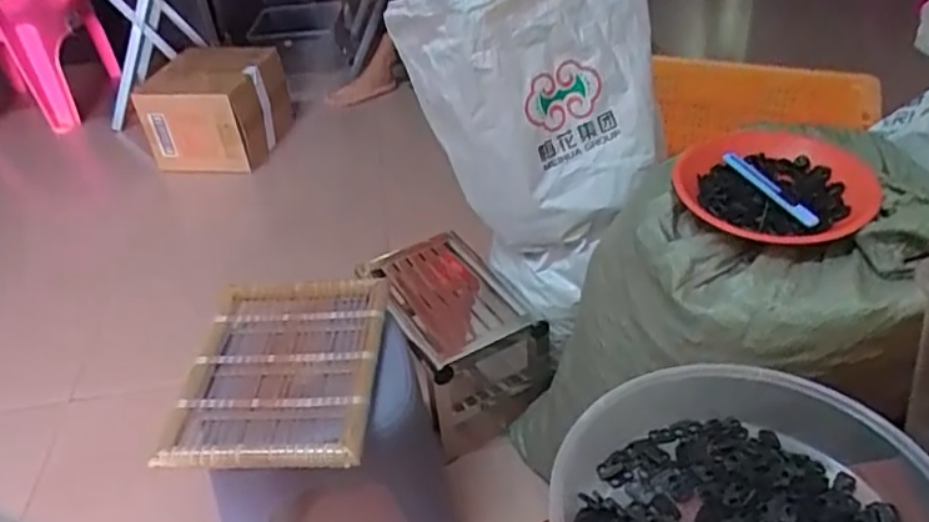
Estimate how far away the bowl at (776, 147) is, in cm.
75.5
